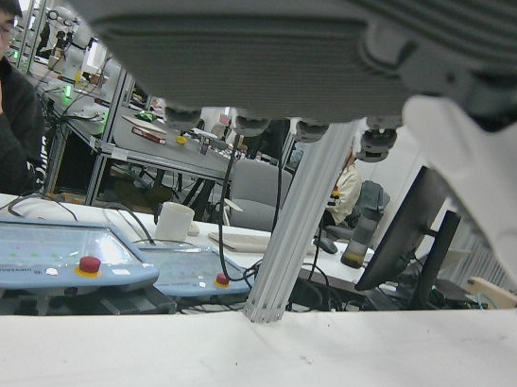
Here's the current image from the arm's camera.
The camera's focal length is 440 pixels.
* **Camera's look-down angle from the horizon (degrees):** 11
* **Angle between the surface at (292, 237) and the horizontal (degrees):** 85
